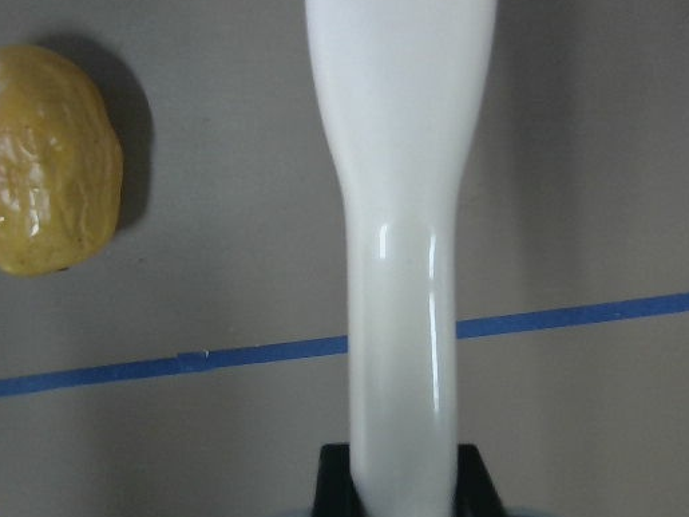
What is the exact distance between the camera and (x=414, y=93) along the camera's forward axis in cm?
11.9

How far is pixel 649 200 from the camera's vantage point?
0.923 ft

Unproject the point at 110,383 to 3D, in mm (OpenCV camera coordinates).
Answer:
(-123, 66, 329)

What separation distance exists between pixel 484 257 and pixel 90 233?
177 mm

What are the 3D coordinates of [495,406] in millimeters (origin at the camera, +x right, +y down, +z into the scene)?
(79, 77, 322)

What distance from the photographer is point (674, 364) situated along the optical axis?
1.014ft

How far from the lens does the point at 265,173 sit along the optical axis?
28.6 cm

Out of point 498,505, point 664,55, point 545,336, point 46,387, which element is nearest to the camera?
point 498,505

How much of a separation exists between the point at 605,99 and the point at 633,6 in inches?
1.53

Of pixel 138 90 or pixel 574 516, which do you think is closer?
pixel 138 90

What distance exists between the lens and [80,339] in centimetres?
32.1

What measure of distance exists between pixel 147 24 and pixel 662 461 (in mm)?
336

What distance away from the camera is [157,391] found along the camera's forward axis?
32.9 centimetres

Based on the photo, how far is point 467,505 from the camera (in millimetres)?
130

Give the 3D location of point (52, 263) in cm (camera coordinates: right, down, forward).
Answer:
(-12.0, 0.2, 25.7)

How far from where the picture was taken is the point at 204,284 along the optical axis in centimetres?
30.7

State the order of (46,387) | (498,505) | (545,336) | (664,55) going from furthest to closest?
(46,387) > (545,336) > (664,55) > (498,505)

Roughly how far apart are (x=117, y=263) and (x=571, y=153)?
0.221 m

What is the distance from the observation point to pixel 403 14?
11.6 cm

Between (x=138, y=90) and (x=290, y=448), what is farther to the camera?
(x=290, y=448)

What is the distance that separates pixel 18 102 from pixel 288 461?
220mm

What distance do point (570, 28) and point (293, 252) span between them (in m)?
0.157

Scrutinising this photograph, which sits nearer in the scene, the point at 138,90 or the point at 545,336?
the point at 138,90
